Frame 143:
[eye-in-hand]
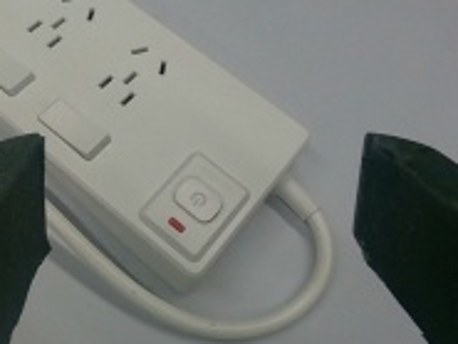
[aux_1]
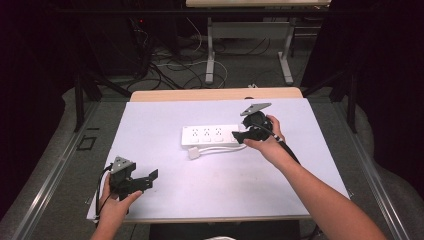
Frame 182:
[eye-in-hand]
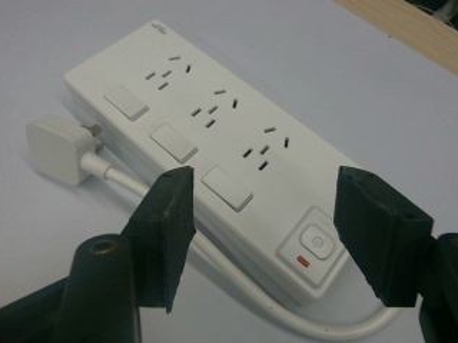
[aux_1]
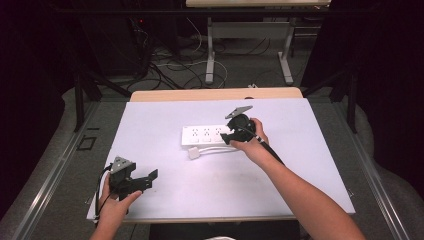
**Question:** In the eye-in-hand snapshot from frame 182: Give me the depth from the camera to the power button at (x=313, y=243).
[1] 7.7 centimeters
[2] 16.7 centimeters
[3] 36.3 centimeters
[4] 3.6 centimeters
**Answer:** [2] 16.7 centimeters

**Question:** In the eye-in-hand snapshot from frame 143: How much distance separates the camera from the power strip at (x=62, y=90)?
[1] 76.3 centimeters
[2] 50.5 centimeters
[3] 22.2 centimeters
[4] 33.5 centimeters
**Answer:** [3] 22.2 centimeters

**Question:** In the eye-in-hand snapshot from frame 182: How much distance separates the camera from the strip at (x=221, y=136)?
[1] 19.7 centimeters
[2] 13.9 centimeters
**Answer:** [1] 19.7 centimeters

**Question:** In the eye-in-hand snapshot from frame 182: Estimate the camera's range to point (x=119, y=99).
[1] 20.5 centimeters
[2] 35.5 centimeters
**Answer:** [1] 20.5 centimeters

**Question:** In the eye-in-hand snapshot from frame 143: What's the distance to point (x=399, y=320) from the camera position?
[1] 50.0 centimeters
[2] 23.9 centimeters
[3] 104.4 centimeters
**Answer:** [2] 23.9 centimeters

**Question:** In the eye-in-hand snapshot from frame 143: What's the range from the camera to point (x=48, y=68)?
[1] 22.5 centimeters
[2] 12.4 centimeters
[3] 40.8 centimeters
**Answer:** [1] 22.5 centimeters

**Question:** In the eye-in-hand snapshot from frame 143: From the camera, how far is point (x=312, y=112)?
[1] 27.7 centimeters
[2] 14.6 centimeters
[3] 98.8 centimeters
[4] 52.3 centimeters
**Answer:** [1] 27.7 centimeters

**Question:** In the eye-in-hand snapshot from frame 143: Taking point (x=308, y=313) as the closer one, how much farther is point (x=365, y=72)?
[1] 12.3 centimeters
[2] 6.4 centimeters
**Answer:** [2] 6.4 centimeters

